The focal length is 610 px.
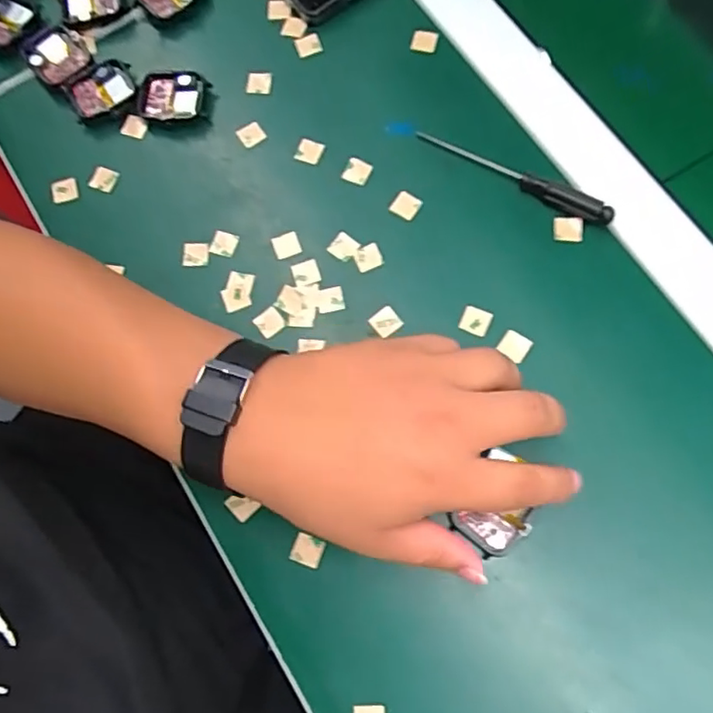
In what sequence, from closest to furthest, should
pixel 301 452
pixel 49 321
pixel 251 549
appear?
pixel 301 452 → pixel 49 321 → pixel 251 549

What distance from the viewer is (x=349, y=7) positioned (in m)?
0.43

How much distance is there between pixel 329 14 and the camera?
42.8 centimetres

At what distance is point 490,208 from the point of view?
38.3cm

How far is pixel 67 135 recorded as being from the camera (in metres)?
0.42

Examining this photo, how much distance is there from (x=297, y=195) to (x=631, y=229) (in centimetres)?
21.2

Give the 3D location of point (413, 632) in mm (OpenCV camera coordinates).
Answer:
(31, 149, 325)

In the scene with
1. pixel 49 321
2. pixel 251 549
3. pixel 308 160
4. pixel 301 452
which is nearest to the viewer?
pixel 301 452

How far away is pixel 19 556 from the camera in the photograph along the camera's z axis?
31.1 centimetres

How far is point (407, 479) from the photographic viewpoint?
0.865 ft

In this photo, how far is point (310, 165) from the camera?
15.97 inches

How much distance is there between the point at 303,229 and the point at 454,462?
0.20 m

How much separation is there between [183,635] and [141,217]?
0.906 feet

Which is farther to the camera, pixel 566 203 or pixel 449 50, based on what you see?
pixel 449 50

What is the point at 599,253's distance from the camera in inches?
14.54

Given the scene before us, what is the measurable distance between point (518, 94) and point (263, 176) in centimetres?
18.2

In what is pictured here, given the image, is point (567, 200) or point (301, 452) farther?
point (567, 200)

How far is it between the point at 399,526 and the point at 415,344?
8.7 cm

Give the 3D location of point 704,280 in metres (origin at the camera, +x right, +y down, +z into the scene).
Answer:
(0.206, -0.045, 0.354)

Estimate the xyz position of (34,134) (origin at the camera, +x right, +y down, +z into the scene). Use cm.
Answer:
(-21.9, -15.1, 42.3)

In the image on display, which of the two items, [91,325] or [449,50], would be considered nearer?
[91,325]

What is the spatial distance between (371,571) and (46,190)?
324mm

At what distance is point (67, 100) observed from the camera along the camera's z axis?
0.43 metres
